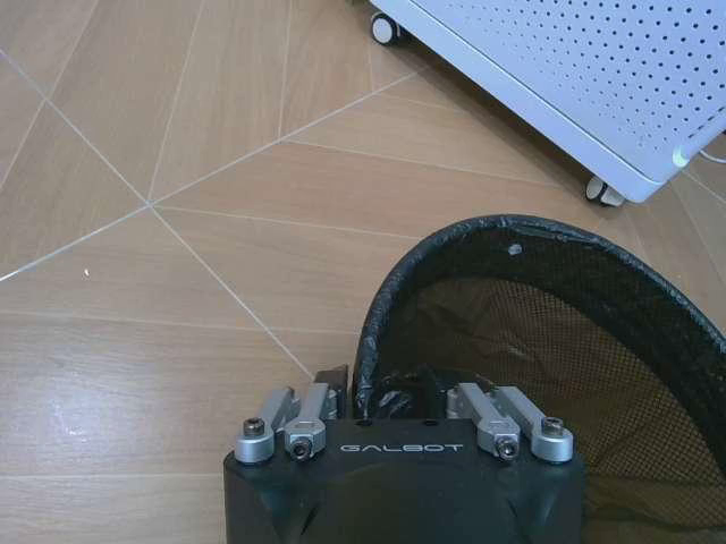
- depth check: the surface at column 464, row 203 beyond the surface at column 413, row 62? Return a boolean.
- false
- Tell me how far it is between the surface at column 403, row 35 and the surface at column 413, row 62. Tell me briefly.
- Roughly 2in.
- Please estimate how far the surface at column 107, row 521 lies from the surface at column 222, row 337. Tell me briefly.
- Straight line: 6in.
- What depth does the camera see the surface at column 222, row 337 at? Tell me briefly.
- 15in.
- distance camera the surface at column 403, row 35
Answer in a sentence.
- It's about 27in away.
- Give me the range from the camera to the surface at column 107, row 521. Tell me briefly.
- 11in or so.
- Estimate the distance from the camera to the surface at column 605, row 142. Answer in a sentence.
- The camera is 21in from the surface at column 605, row 142.
